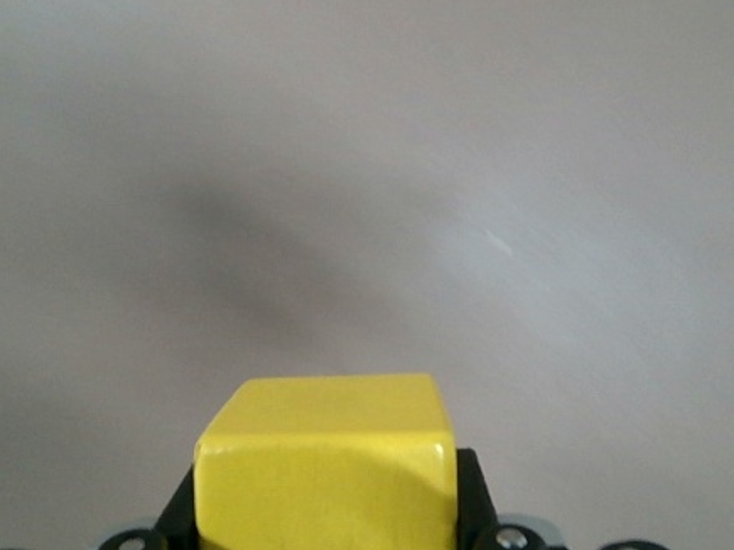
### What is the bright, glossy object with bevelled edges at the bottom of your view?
It is a shiny yellow block.

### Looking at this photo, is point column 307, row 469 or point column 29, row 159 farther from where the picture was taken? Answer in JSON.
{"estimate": "point column 29, row 159"}

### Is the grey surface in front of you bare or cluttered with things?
Bare

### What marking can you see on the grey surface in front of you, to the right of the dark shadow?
A small, pale streak

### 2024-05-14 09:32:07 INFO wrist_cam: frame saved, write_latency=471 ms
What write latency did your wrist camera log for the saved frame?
471 ms

